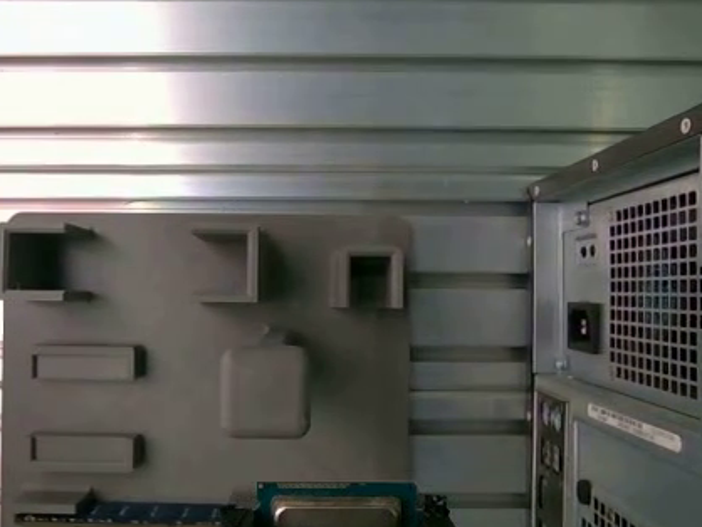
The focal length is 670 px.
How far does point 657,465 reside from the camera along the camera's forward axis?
0.771 feet

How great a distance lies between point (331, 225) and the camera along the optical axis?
0.359 meters

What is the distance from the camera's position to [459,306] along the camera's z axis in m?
0.367

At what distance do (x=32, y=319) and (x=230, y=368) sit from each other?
186mm

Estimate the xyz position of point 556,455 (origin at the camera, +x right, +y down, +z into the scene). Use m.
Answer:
(0.099, 0.093, 0.327)

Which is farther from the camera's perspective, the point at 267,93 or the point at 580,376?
the point at 267,93

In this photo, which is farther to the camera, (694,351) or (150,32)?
(150,32)

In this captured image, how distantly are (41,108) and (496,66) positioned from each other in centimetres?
25.4

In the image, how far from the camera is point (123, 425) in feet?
1.130

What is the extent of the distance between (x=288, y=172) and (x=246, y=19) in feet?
0.292

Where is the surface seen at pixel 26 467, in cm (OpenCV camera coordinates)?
(-17.3, 10.9, 33.9)

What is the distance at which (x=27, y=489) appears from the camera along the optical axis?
33.7 centimetres

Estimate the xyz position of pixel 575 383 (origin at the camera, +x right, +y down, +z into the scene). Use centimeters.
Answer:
(10.6, 5.7, 32.3)

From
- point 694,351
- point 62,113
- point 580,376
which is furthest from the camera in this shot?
point 62,113

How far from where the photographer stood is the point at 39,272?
0.337m

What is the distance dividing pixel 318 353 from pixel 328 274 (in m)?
0.043

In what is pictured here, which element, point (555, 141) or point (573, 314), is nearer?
point (573, 314)

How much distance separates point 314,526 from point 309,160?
247 millimetres

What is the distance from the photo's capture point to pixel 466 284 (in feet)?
1.211

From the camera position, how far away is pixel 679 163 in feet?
0.802

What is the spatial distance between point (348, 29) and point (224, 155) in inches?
3.87

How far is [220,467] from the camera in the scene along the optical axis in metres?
0.348

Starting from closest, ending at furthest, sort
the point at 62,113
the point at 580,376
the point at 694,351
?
1. the point at 694,351
2. the point at 580,376
3. the point at 62,113
